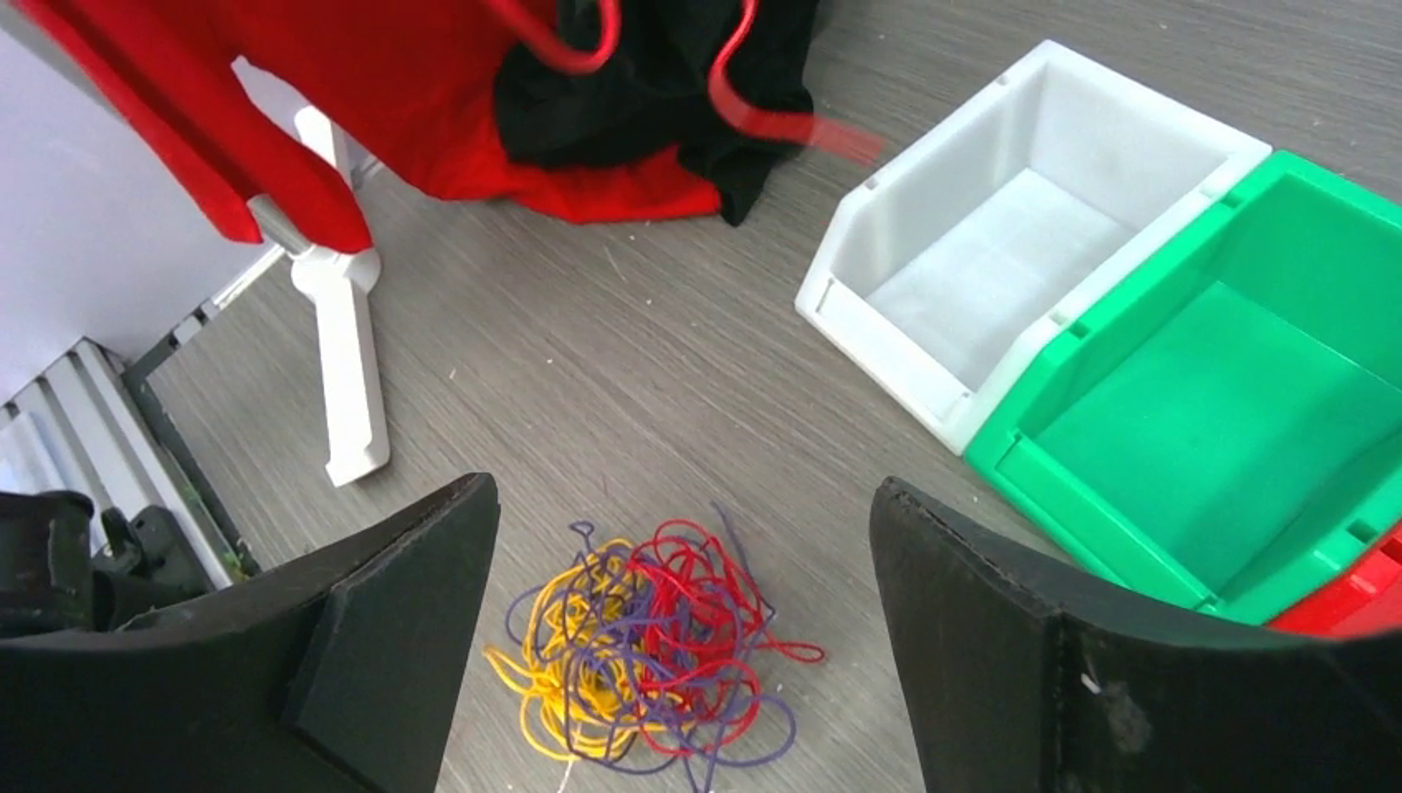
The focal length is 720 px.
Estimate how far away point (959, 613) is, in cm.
10.0
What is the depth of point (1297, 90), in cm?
40.2
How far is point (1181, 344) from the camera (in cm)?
35.3
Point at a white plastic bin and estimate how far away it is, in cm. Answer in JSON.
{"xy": [1019, 210], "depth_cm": 41.1}
